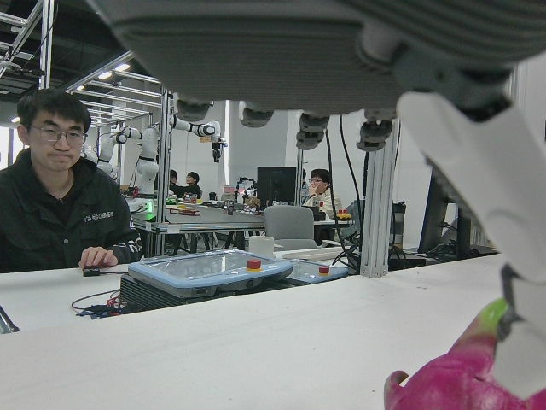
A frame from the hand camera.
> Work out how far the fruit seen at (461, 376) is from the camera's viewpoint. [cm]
About 20.4 centimetres
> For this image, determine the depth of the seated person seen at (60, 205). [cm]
About 126.4 centimetres
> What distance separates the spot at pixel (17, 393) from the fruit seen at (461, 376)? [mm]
About 357 millimetres
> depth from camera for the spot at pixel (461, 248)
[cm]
About 134.8 centimetres
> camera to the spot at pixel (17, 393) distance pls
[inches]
About 13.5 inches
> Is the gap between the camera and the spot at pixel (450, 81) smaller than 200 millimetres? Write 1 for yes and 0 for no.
1
